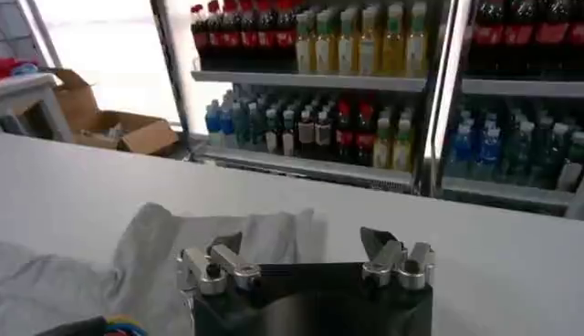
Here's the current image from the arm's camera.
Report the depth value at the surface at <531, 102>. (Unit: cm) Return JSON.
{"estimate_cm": 101.0}
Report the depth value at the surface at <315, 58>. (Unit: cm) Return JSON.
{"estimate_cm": 103.2}
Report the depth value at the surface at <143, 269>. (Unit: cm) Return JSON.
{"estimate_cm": 24.8}
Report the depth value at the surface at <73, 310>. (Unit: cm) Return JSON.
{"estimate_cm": 21.9}
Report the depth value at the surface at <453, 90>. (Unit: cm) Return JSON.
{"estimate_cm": 81.7}
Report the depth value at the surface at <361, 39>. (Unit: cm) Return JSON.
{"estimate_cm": 94.2}
